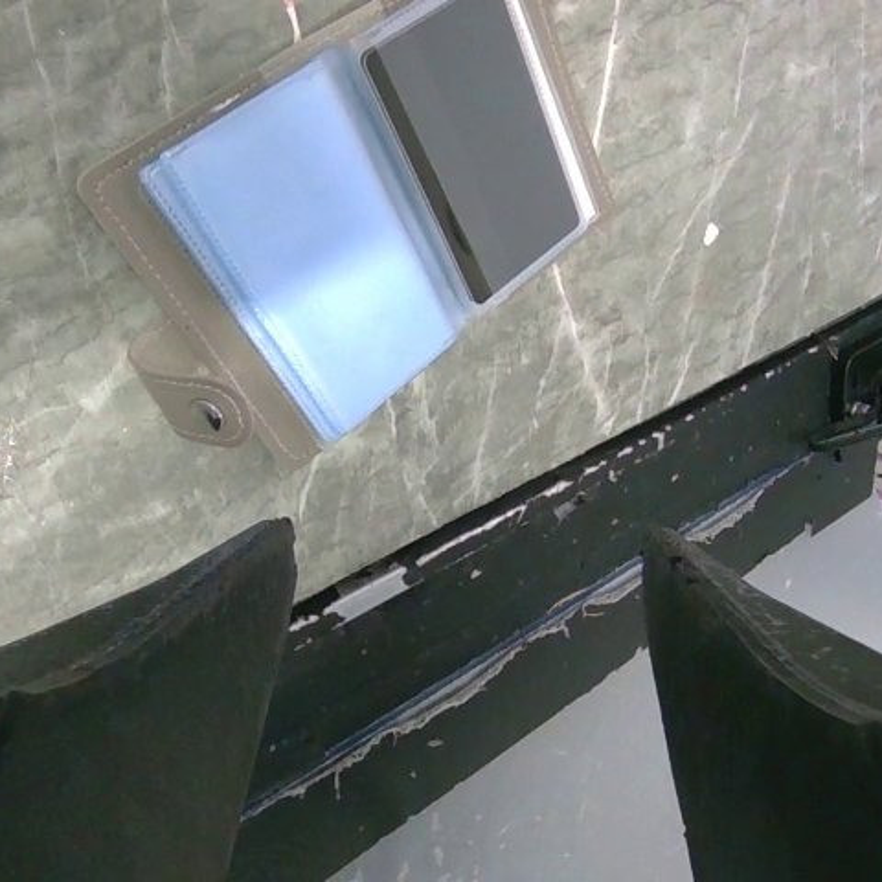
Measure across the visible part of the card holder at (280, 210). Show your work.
Actual size ≈ 9.8 cm
Edges: (263, 66), (436, 356)
Size in the image = √((436 - 263)² + (356 - 66)²) = 338 px
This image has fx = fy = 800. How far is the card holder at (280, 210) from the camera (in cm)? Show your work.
Distance from the camera = focal length · actual size / size in the image = 800 · 9.8 / 338 = 23.2 cm
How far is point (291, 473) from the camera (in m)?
0.26
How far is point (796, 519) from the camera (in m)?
0.46
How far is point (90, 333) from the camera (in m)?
0.21
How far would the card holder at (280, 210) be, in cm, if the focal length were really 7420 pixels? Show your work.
Distance from the camera = focal length · actual size / size in the image = 7420 · 9.8 / 338 = 215.1 cm
